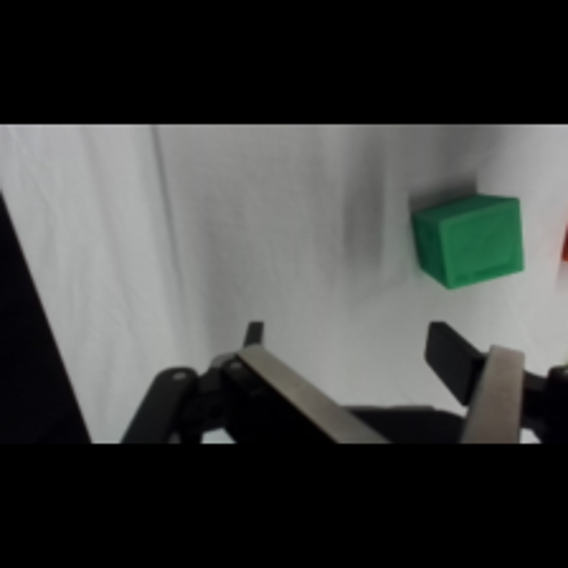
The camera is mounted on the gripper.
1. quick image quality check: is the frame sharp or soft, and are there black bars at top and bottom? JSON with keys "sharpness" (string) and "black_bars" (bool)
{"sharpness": "soft", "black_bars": true}
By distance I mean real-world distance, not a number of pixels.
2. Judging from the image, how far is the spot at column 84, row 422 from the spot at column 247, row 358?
about 34.9 centimeters
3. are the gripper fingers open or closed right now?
open
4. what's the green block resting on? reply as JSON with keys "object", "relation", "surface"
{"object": "green block", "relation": "on", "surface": "white cloth"}
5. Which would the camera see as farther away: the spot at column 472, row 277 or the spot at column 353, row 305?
the spot at column 353, row 305
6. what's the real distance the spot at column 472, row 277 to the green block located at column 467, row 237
about 3.2 centimeters
